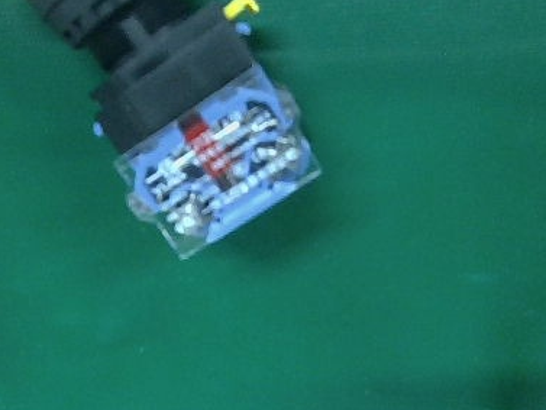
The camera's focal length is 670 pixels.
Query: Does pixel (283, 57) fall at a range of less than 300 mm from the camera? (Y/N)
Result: Y
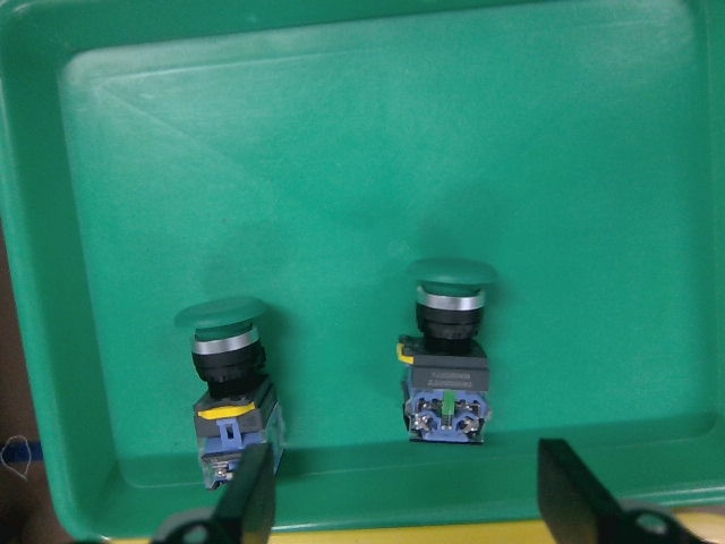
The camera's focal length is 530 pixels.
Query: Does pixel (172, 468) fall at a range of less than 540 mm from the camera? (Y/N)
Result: Y
